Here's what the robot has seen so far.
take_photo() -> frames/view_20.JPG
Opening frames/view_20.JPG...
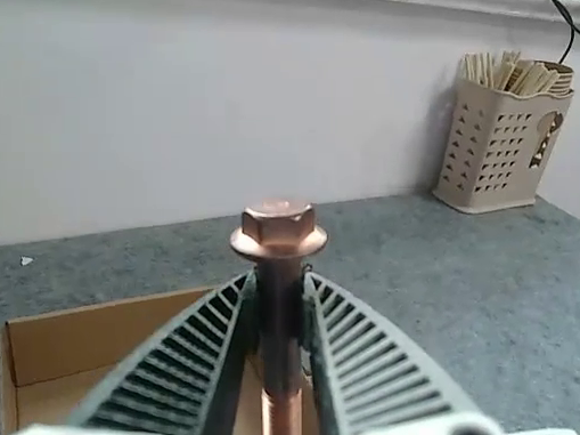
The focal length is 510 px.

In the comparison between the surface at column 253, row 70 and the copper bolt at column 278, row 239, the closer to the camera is the copper bolt at column 278, row 239.
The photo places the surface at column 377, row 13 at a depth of 54.9 cm.
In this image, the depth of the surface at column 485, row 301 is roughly 49.4 cm.
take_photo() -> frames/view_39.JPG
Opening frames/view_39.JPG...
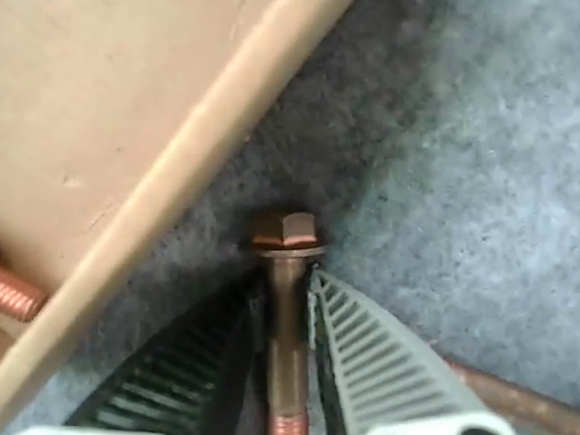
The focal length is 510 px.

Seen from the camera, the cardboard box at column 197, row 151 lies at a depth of 6.9 cm.
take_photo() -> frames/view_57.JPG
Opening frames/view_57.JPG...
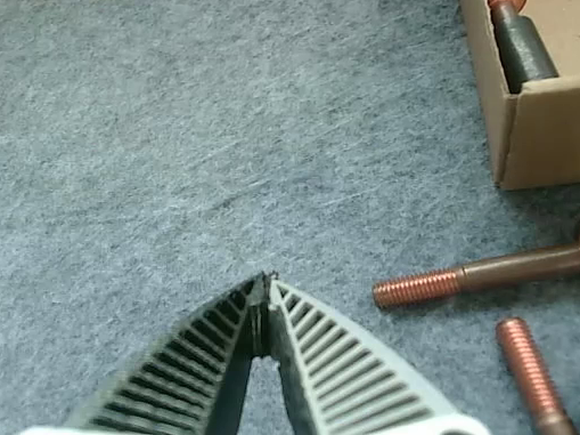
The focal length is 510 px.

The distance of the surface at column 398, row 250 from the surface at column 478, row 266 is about 2.9 cm.
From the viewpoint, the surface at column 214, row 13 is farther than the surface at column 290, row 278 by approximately 8.1 cm.
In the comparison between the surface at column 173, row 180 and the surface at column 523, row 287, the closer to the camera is the surface at column 523, row 287.
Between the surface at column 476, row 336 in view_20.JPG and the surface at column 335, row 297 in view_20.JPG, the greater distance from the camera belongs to the surface at column 476, row 336 in view_20.JPG.
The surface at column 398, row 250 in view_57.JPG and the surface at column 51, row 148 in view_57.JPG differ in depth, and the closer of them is the surface at column 398, row 250 in view_57.JPG.
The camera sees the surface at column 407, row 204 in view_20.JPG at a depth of 67.4 cm.
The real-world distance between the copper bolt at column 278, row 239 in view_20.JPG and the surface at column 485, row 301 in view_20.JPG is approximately 42.8 cm.
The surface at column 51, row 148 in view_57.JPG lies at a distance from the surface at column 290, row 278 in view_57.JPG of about 14.9 cm.
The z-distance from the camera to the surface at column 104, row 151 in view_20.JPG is 47.6 cm.
